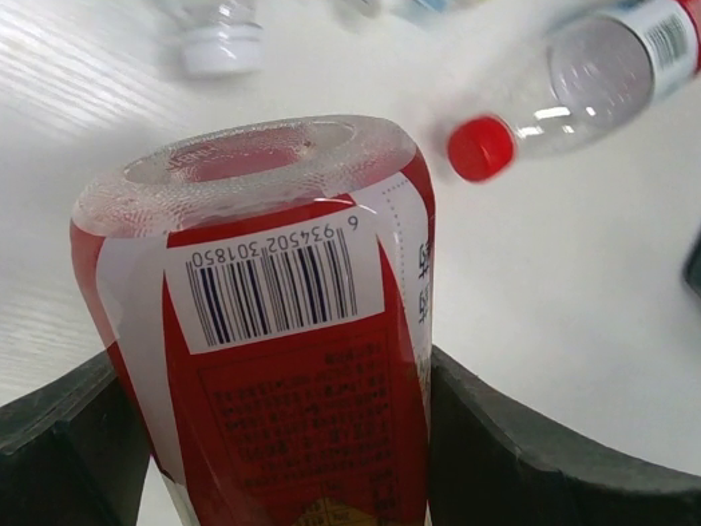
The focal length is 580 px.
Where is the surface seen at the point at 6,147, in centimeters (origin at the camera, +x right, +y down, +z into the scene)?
(-13.8, -4.6, 22.3)

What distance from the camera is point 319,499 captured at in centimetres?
10.3

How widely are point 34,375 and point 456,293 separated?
239mm

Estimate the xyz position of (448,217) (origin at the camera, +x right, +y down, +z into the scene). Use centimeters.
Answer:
(5.6, -2.6, 34.6)

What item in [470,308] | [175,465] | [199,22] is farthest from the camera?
[470,308]

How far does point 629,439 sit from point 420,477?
45.5 centimetres

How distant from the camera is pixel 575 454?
0.257 ft

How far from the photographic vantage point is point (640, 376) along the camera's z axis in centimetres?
48.2

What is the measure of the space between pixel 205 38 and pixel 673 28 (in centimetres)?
24.5

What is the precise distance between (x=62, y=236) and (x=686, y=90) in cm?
42.0

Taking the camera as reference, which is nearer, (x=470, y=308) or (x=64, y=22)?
(x=64, y=22)

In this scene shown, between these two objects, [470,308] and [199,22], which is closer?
[199,22]

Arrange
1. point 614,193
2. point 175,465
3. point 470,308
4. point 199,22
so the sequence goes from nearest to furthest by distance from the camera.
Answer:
point 175,465 → point 199,22 → point 470,308 → point 614,193

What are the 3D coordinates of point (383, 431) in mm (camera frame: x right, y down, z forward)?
(6, 30, 102)

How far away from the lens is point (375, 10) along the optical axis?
254mm

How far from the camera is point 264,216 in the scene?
0.081 meters

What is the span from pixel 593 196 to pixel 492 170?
14.2 cm

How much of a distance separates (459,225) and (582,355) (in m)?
0.165

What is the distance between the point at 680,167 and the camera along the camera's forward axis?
446mm

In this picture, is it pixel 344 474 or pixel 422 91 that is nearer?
pixel 344 474

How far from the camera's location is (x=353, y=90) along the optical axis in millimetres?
297

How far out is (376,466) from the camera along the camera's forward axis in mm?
104

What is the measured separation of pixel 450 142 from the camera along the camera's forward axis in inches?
11.97
